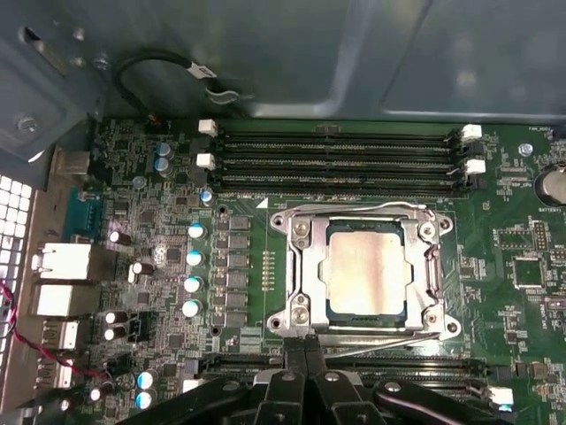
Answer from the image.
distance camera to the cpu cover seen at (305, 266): 188 mm
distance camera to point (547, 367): 183 mm
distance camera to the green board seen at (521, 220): 199 mm
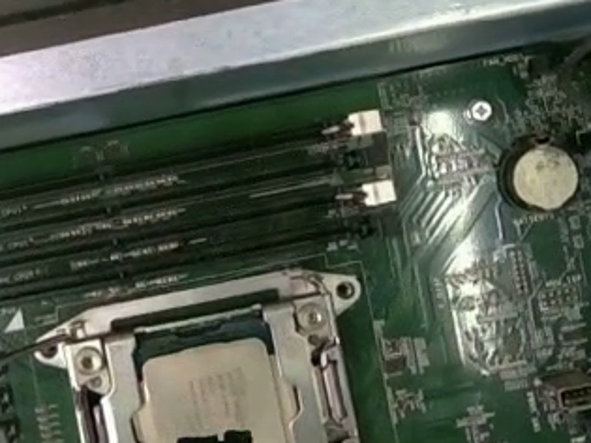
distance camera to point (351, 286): 239 mm
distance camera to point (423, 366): 244 mm
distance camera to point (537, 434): 251 mm
